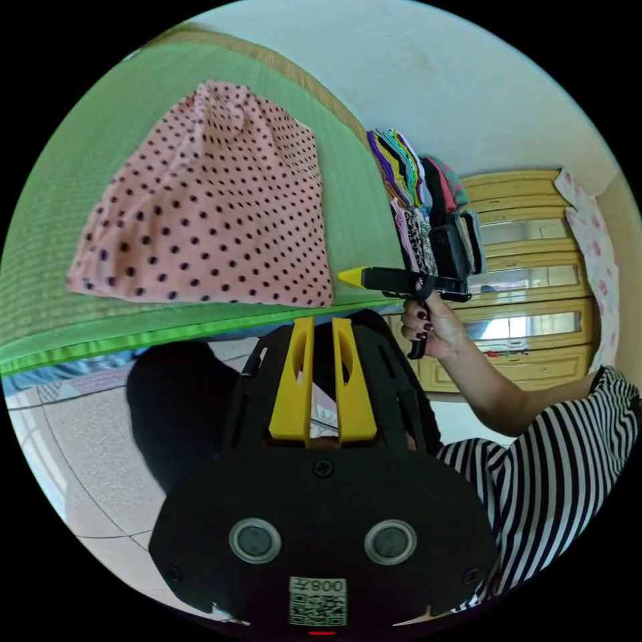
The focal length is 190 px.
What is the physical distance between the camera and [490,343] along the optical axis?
142.1 centimetres

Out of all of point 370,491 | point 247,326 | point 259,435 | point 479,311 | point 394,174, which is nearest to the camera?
point 370,491

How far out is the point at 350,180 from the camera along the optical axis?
504 millimetres

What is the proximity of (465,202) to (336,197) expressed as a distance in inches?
53.11

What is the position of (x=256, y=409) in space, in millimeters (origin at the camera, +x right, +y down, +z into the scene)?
(-27, 33, 70)

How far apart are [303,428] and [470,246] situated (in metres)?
1.564

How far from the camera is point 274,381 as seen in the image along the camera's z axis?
0.081 m

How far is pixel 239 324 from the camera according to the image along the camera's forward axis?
8.19 inches

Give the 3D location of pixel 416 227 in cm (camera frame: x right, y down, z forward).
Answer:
(47.6, -51.0, 81.3)

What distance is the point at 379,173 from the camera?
0.796 m

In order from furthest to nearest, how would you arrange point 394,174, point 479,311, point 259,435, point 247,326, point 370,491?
point 479,311 > point 394,174 > point 247,326 > point 259,435 > point 370,491

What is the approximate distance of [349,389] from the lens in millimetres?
79

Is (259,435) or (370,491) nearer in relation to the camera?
(370,491)

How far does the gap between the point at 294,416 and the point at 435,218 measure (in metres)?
1.631

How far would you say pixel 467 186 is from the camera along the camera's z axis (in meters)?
1.162

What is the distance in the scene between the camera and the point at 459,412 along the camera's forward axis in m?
1.564

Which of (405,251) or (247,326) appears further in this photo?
(405,251)

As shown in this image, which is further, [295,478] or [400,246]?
[400,246]

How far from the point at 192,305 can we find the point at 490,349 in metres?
2.199

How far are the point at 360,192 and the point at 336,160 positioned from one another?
0.494ft

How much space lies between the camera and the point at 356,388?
0.261 ft

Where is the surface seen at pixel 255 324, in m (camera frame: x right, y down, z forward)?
(-0.084, -0.003, 0.226)

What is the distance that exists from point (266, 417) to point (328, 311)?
28.0 centimetres
